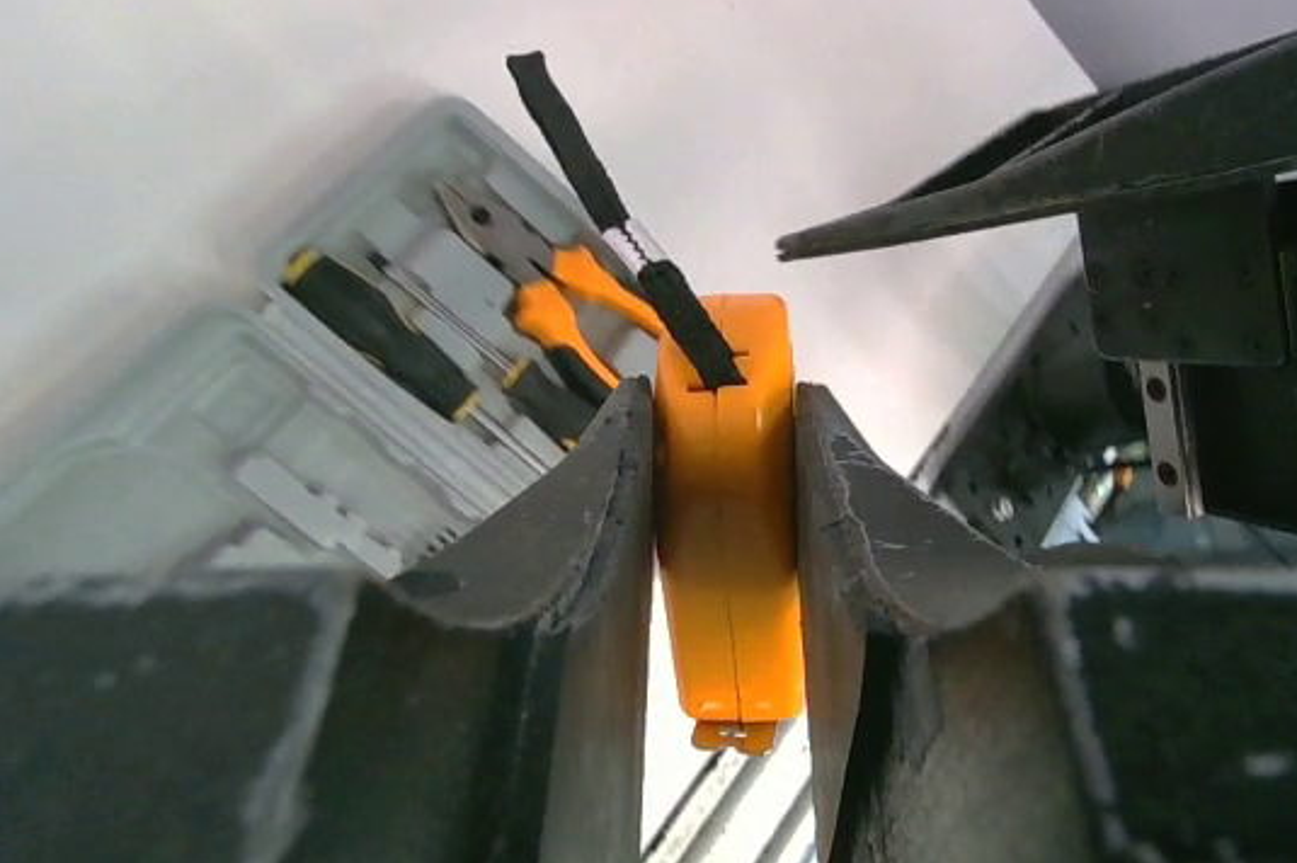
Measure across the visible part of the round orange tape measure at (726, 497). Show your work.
Actual size ≈ 7.3 cm
Edges: (720, 296), (735, 744)
Apparent size = √((735 - 720)² + (744 - 296)²) = 448 px
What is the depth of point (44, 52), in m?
0.35
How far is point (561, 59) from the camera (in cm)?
46.7
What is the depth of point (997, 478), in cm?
51.2
